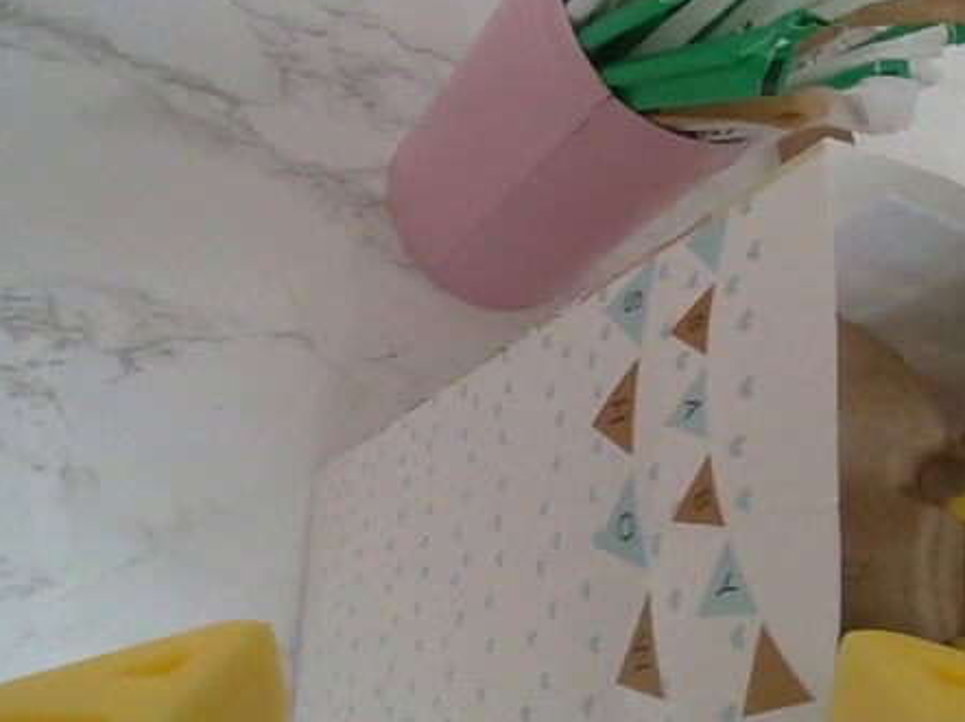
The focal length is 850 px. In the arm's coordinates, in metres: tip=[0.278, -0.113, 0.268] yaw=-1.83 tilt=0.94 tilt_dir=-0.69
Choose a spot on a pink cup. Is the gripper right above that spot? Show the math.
Pink cup: at (527, 171)
Where the gripper would land: (209, 677)
Gap right in the image ≈ 0.071 m
Gap up in the image ≈ 0.179 m
Image right, in the arm's axes = (cos(yaw), sin(yaw)) = (cos(-1.83), sin(-1.83)) = (-0.256, -0.967)
Image up, in the arm's axes = (-sin(yaw), cos(yaw)) = (0.967, -0.256)
Move = gap right × image right + gap up × image up = 0.071 × (-0.256, -0.967) + 0.179 × (0.967, -0.256) = (0.155, -0.114) m
New position = tip + move = (0.278, -0.113) + (0.155, -0.114) = (0.433, -0.227) m
Length of the move = √(0.155² + (-0.114)²) = 0.192 m
Lined up (within 0.02 m)? 0.192 ≥ 0.02, so no
